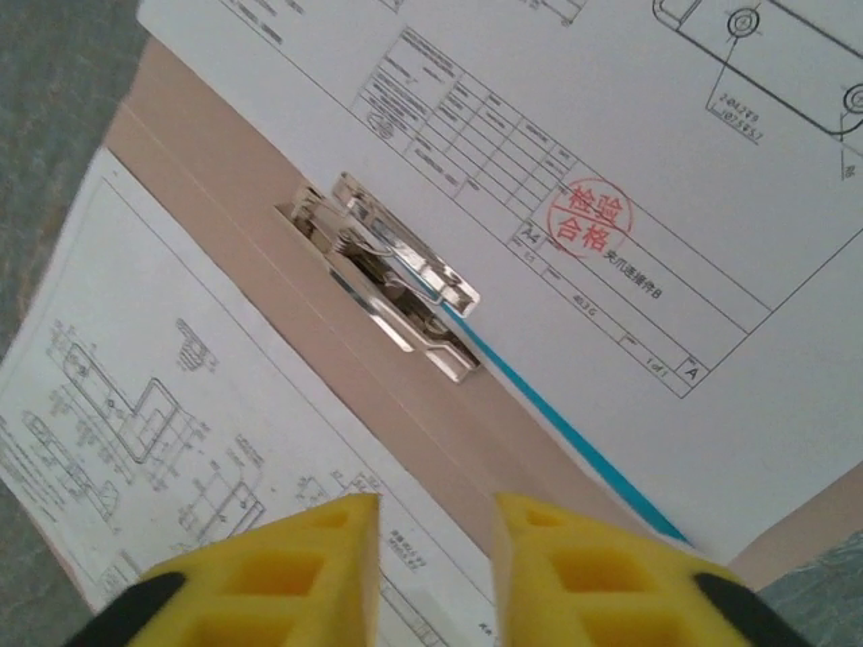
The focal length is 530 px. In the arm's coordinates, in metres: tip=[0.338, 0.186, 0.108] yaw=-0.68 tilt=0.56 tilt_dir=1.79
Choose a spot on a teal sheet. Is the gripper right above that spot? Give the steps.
Teal sheet: pixel (567, 432)
Going straight down, the gripper lands at: (557, 398)
Offset right in the image ≈ 0.004 m
Offset up in the image ≈ -0.011 m
Image right, in the arm's axes = (cos(yaw), sin(yaw)) = (cos(-0.68), sin(-0.68)) = (0.778, -0.629)
Image up, in the arm's axes = (-sin(yaw), cos(yaw)) = (0.629, 0.778)
Move = offset right × image right + offset up × image up = 0.004 × (0.778, -0.629) + (-0.011) × (0.629, 0.778) = (-0.004, -0.011) m
Target = tip + move = (0.338, 0.186) + (-0.004, -0.011) = (0.334, 0.175) m
Distance to move = √((-0.004)² + (-0.011)²) = 0.012 m
Lined up (within 0.02 m)? 0.012 < 0.02, so yes
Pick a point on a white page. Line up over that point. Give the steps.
White page: pixel (647, 135)
Going straight down, the gripper lands at: (557, 398)
Offset right in the image ≈ 0.024 m
Offset up in the image ≈ 0.081 m
Image right, in the arm's axes = (cos(yaw), sin(yaw)) = (cos(-0.68), sin(-0.68)) = (0.778, -0.629)
Image up, in the arm's axes = (-sin(yaw), cos(yaw)) = (0.629, 0.778)
Move = offset right × image right + offset up × image up = 0.024 × (0.778, -0.629) + 0.081 × (0.629, 0.778) = (0.070, 0.048) m
Target = tip + move = (0.338, 0.186) + (0.070, 0.048) = (0.408, 0.234) m
Distance to move = √(0.070² + 0.048²) = 0.085 m
Lined up before moving (within 0.02 m)? 0.085 ≥ 0.02, so no
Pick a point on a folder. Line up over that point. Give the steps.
Folder: pixel (216, 202)
Going straight down, the gripper lands at: (557, 398)
Offset right in the image ≈ -0.144 m
Offset up in the image ≈ 0.069 m
Image right, in the arm's axes = (cos(yaw), sin(yaw)) = (cos(-0.68), sin(-0.68)) = (0.778, -0.629)
Image up, in the arm's axes = (-sin(yaw), cos(yaw)) = (0.629, 0.778)
Move = offset right × image right + offset up × image up = -0.144 × (0.778, -0.629) + 0.069 × (0.629, 0.778) = (-0.069, 0.144) m
Target = tip + move = (0.338, 0.186) + (-0.069, 0.144) = (0.269, 0.330) m
Distance to move = √((-0.069)² + 0.144²) = 0.160 m
Lined up before moving (within 0.02 m)? 0.160 ≥ 0.02, so no
